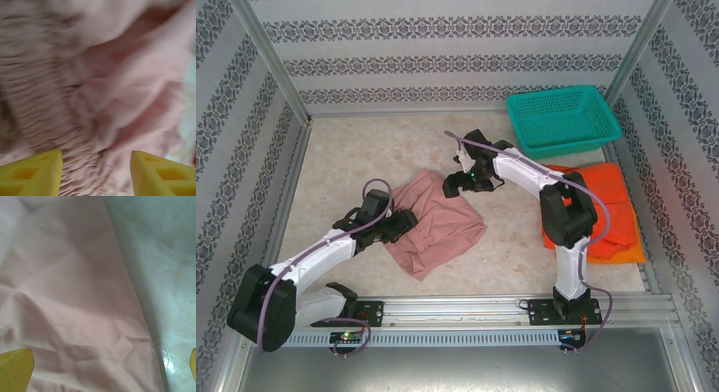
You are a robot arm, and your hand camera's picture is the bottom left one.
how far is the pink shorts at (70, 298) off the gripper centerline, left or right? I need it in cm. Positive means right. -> -4.1
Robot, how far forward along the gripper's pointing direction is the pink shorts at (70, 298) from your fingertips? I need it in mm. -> 77
